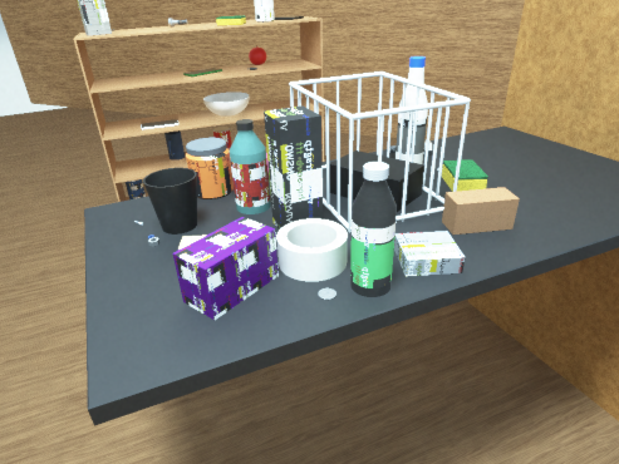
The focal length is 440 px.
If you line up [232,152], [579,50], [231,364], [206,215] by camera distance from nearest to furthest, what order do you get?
[231,364] → [232,152] → [206,215] → [579,50]

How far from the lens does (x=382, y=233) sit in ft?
1.828

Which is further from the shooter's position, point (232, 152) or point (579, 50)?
point (579, 50)

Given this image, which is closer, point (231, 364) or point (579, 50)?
point (231, 364)

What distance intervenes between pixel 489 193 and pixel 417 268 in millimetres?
213

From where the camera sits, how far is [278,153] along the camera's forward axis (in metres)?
0.687

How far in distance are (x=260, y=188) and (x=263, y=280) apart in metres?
0.245

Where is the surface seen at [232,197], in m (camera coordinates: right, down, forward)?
(-0.158, -0.071, 0.909)

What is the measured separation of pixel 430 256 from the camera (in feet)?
2.089

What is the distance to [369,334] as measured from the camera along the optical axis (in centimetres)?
144.5

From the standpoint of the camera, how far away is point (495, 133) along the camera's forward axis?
121.2 cm

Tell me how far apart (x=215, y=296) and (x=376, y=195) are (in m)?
0.237

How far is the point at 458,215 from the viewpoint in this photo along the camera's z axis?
0.727 m

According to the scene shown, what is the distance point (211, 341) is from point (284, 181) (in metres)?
0.279

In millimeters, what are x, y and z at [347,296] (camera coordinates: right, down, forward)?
(51, 89, 607)

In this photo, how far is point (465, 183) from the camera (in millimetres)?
873

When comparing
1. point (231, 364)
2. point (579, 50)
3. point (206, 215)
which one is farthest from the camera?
point (579, 50)

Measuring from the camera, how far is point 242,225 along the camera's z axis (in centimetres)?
62.7

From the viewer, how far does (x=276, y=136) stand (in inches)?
26.52

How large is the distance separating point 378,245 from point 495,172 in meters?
0.536

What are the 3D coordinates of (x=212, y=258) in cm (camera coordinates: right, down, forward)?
(-12.1, 3.4, 55.1)

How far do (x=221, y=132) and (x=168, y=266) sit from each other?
52.55 inches

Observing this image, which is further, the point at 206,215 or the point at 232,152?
the point at 206,215
